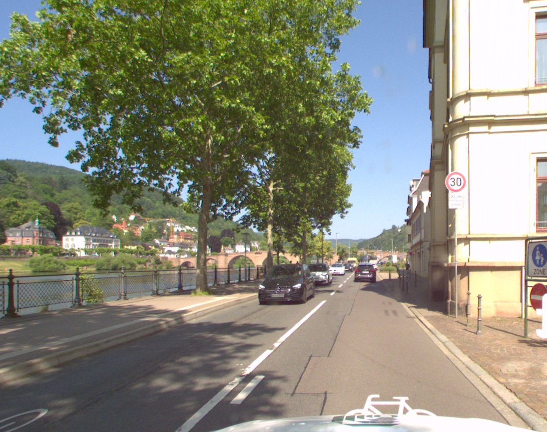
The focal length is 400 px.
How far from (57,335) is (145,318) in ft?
8.06

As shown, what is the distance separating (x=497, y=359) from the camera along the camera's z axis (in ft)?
18.5

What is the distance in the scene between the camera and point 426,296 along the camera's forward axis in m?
17.6

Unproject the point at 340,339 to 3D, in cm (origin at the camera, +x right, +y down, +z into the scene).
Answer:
(136, 248, 793)

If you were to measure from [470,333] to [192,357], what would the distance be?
584cm

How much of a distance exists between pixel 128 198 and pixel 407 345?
1646 cm

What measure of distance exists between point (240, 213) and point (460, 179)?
21359 millimetres

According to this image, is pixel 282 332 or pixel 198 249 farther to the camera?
pixel 198 249

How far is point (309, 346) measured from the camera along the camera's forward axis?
7324mm

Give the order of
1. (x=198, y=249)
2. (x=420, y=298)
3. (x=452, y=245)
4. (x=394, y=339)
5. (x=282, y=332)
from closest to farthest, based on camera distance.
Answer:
(x=394, y=339) → (x=282, y=332) → (x=452, y=245) → (x=420, y=298) → (x=198, y=249)

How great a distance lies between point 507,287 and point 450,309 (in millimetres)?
1724

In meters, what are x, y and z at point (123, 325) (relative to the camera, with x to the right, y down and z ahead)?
(-3.47, 2.62, 10.39)

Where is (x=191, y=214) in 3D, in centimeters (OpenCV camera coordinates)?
(-589, 3, 3283)

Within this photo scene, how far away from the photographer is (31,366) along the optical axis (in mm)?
6708

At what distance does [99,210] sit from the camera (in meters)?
22.7

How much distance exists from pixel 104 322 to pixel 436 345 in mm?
8305

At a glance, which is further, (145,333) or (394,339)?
(145,333)

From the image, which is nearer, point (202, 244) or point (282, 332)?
point (282, 332)

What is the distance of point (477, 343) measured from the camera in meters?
7.05

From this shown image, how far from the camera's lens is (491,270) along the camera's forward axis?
10495mm

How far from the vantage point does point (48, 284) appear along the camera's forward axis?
45.6 feet

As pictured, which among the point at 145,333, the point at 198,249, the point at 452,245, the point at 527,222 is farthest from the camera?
the point at 198,249

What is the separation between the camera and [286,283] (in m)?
15.5
